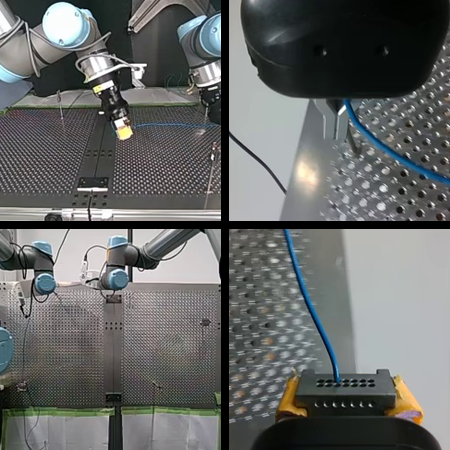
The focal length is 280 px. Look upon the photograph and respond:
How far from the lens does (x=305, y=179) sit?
33.6 cm

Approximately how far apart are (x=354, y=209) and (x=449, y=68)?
0.689ft

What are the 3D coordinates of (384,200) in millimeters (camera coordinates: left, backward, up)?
(-49, -313, -99)

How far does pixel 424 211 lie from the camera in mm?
303

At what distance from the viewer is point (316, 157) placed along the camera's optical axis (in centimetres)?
34.5

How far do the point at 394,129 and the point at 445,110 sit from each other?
6.4 centimetres

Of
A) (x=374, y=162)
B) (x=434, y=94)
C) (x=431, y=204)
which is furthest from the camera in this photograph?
(x=434, y=94)

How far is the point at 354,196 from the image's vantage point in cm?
31.9

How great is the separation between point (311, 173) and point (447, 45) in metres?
0.239

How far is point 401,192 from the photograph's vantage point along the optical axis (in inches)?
12.48

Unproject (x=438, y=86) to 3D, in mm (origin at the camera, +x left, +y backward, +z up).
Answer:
(-121, -357, 30)

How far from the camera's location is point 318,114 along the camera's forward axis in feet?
1.208

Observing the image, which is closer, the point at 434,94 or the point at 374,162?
the point at 374,162

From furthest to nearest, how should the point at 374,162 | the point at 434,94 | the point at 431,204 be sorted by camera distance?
1. the point at 434,94
2. the point at 374,162
3. the point at 431,204

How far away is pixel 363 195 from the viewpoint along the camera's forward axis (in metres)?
0.318

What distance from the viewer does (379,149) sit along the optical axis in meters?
0.337

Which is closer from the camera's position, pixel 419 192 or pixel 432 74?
pixel 419 192

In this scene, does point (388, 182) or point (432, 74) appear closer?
point (388, 182)

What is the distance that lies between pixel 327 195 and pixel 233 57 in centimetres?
97.4

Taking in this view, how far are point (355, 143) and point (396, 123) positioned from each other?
0.055 m

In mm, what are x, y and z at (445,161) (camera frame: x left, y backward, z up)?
(-118, -324, -57)

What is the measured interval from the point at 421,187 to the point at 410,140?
0.055 metres

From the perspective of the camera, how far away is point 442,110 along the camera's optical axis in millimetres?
344
